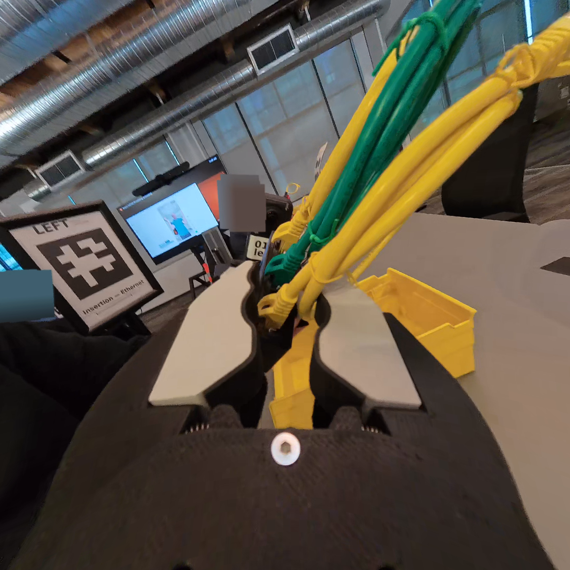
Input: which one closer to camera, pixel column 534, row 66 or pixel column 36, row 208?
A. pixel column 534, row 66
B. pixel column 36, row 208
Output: A
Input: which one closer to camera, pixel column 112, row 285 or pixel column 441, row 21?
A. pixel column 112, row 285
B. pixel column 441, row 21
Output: B
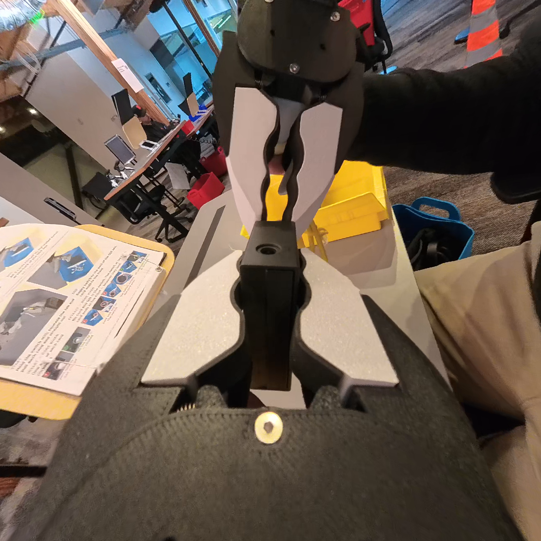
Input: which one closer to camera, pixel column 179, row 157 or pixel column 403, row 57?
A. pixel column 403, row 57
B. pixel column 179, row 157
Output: A
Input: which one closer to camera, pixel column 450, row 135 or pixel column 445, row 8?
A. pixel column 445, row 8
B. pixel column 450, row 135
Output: B
